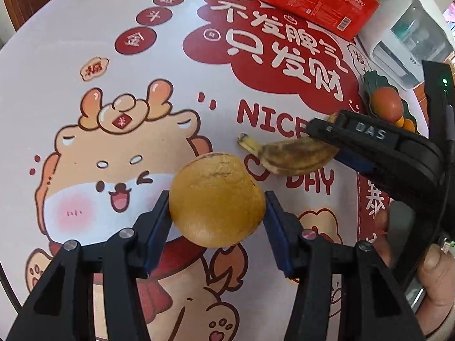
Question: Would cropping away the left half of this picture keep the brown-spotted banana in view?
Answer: Yes

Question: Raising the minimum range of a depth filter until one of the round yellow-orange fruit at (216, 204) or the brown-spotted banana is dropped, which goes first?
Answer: The round yellow-orange fruit

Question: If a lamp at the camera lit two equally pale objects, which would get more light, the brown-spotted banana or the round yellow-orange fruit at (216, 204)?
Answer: The round yellow-orange fruit

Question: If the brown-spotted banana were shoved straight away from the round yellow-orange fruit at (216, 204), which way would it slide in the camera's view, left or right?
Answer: Right

